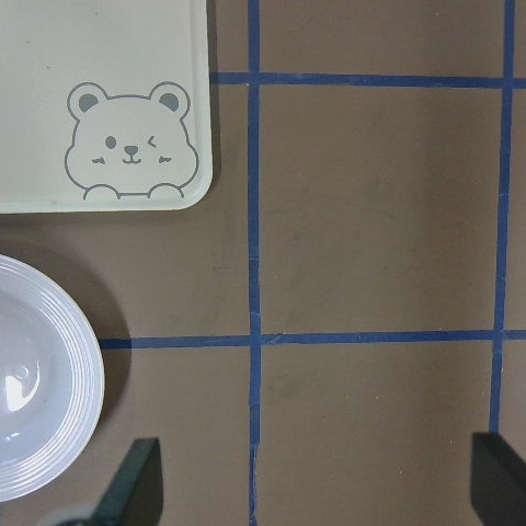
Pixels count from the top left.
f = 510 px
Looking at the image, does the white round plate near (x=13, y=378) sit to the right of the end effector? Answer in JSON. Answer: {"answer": false}
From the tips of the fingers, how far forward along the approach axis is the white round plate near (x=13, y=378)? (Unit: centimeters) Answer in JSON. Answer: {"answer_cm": 29.1}
